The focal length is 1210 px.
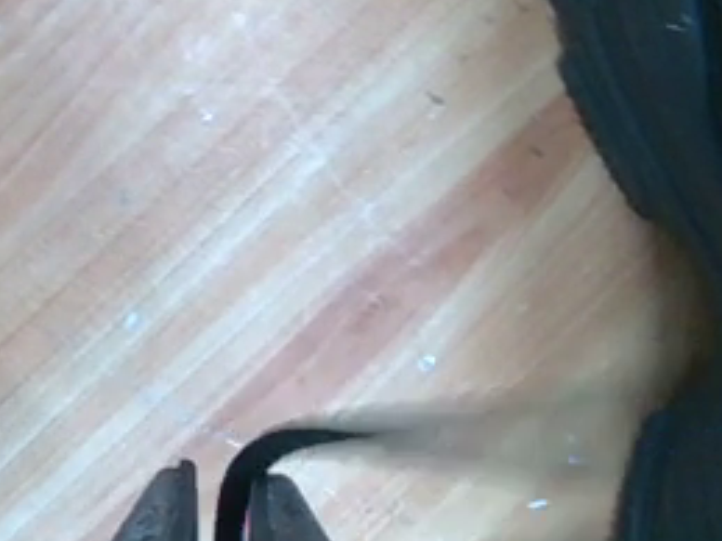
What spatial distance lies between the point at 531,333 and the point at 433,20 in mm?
61

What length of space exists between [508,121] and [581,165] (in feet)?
0.059

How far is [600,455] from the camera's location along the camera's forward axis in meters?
0.243

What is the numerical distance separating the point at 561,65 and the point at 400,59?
0.031 metres

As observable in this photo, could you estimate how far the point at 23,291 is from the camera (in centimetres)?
18.8

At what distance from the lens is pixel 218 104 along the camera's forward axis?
19.7 cm

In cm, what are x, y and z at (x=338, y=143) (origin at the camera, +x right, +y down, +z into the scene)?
(-0.4, -2.1, 20.7)

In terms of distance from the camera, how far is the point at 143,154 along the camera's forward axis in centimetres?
19.3

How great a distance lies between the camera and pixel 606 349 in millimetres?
239

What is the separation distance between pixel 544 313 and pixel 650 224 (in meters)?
0.027

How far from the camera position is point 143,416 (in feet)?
0.656

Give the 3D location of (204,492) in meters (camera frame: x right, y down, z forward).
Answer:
(-0.027, 0.039, 0.207)

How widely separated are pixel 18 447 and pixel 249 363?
1.64 inches

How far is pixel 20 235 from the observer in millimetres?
186

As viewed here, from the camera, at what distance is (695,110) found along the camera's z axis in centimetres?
19.9

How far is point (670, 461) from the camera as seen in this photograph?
9.33 inches

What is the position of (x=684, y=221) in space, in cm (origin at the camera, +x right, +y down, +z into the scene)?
(5.6, -0.8, 22.0)
